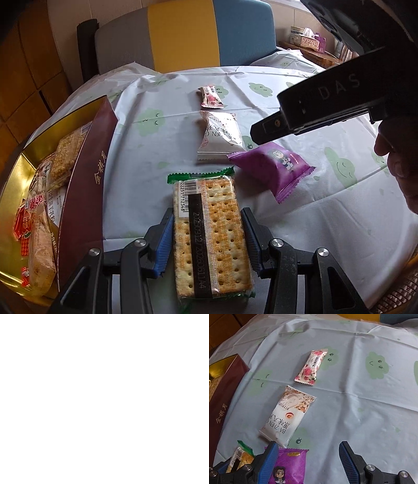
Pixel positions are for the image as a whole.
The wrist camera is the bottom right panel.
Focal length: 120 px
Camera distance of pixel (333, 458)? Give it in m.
Maybe 0.134 meters.
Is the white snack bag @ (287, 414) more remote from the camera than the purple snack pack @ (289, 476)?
Yes
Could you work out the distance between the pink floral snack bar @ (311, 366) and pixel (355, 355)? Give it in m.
About 0.087 meters, straight-line.
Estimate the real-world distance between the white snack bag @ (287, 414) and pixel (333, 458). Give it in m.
Around 0.082 meters.
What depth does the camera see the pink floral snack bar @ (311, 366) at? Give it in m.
Looks like 0.198 meters.
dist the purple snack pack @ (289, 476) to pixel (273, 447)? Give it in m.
That's roughly 0.036 meters.
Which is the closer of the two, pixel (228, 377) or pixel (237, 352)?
Pixel (228, 377) sits closer.
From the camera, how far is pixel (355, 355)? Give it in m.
0.210 meters from the camera.
